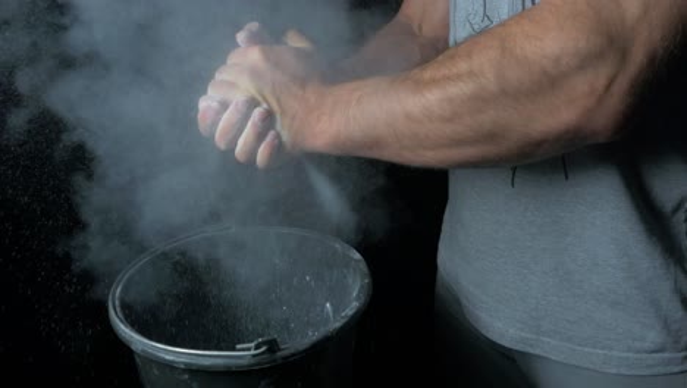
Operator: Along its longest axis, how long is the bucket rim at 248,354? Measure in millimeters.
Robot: 290 mm end to end.
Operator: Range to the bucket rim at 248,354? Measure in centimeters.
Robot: Estimated at 107.6 cm.
